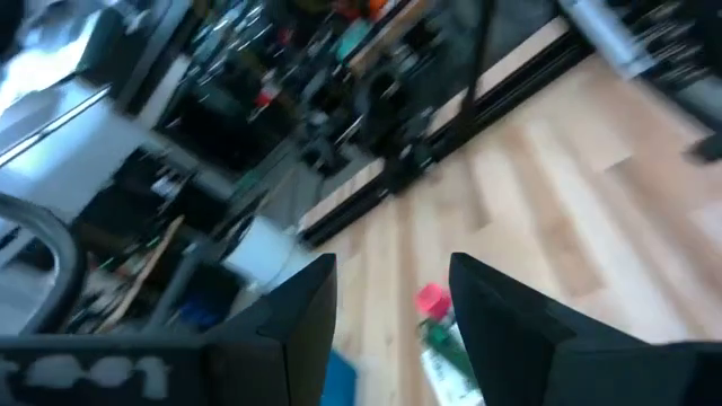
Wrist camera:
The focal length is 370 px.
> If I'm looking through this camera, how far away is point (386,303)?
about 56.2 centimetres
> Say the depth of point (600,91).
about 49.0 centimetres
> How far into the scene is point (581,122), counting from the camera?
about 48.4 centimetres
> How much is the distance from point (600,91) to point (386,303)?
about 42.4 centimetres
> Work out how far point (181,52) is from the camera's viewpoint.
about 417.7 centimetres
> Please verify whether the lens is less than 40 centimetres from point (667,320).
yep
